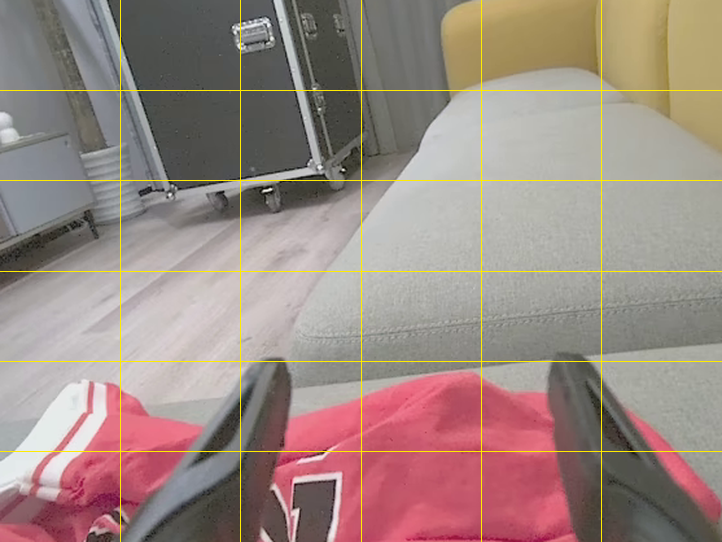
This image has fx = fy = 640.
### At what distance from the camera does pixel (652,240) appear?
Roughly 58.6 centimetres

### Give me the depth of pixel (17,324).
Roughly 206.8 centimetres

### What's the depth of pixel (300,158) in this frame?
Roughly 268.8 centimetres

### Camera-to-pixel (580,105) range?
Roughly 156.2 centimetres

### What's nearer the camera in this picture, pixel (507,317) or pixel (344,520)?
Pixel (344,520)

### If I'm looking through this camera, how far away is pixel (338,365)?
Roughly 59.8 centimetres

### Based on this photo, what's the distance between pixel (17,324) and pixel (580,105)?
Roughly 178.5 centimetres

